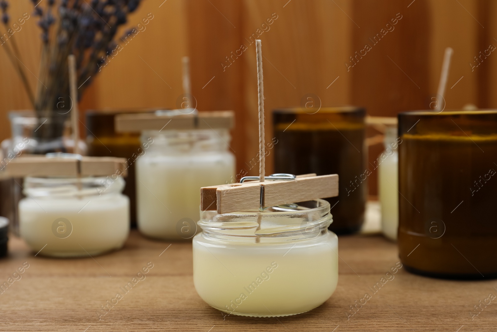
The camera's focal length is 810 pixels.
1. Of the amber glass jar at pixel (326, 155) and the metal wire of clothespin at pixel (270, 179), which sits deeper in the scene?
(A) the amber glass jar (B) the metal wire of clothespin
A
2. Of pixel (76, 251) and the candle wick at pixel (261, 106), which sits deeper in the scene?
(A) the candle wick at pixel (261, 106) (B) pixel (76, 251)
B
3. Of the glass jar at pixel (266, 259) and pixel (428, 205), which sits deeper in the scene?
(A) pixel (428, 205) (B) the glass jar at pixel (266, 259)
A
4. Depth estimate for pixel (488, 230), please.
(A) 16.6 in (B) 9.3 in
A
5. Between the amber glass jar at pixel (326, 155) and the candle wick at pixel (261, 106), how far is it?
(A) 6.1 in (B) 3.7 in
A
